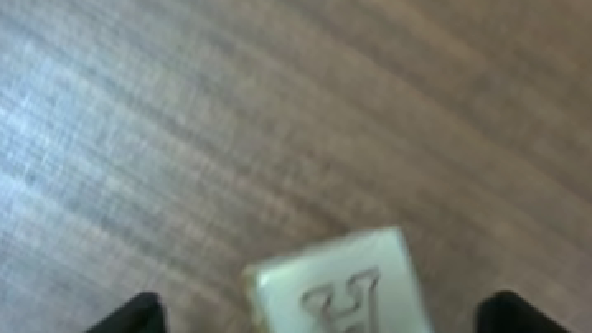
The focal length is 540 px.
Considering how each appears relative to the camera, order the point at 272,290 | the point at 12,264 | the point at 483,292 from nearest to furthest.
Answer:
the point at 272,290, the point at 12,264, the point at 483,292

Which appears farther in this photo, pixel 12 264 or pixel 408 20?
pixel 408 20

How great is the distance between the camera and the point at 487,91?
6.23 inches

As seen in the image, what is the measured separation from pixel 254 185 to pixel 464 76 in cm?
7.1

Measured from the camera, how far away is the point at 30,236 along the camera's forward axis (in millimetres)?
130

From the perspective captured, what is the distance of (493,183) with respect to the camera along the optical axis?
15.4cm

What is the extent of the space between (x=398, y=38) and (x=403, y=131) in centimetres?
2.8

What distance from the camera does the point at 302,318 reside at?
107 mm

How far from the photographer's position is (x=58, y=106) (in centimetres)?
13.6

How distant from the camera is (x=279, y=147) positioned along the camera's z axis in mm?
144

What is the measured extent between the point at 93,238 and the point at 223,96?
0.047 meters

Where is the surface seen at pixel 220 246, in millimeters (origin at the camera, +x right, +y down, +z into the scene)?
(-19, 20, 137)

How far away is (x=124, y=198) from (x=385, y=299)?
0.222ft

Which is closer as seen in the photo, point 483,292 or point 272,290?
point 272,290

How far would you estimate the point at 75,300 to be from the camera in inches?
5.10

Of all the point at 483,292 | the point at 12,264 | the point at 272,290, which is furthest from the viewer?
the point at 483,292

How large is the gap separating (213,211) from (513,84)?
0.098 meters

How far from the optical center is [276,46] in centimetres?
14.8

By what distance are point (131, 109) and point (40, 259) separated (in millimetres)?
41

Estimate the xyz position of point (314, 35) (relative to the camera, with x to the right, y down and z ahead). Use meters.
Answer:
(0.005, -0.037, 0.150)

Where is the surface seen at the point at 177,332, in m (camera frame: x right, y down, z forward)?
(-0.028, 0.040, 0.133)

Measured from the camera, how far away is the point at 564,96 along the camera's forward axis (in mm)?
163

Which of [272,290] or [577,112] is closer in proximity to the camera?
[272,290]
